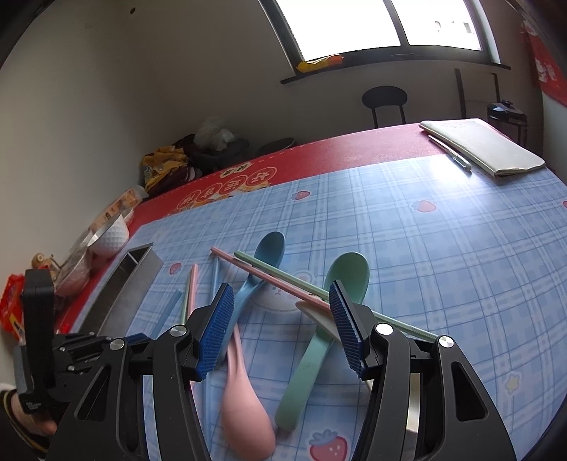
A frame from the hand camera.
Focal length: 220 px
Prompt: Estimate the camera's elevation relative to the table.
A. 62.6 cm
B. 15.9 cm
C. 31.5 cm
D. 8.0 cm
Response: B.

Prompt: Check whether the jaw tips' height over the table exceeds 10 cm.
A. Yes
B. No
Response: B.

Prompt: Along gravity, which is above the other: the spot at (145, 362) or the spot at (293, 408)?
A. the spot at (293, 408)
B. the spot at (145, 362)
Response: B.

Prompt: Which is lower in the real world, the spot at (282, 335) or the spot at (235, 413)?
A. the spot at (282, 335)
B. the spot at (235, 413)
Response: A.

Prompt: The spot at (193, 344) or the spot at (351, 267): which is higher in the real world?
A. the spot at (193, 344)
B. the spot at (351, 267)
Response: A.

